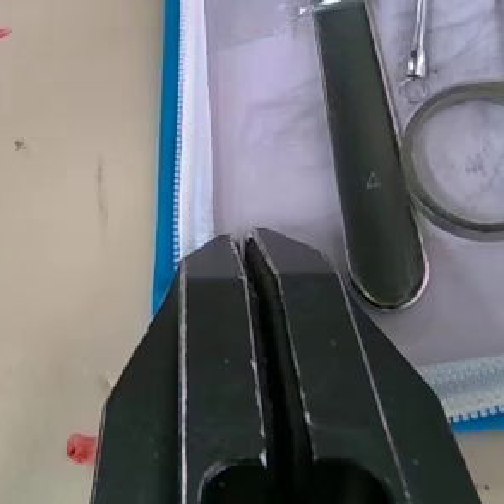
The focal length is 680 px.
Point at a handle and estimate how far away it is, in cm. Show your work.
Pixel: (388, 266)
Opposite edges: (334, 164), (398, 151)
Apparent size = sqrt((398 - 334)^2 + (164 - 151)^2) = 65 px
Actual size: about 1.0 cm
Distance from the camera = focal length * actual size / apparent size = 680 * 1.0 / 65 = 10.5 cm
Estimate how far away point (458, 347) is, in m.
0.093
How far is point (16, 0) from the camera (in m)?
0.161
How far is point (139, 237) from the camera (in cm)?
11.9
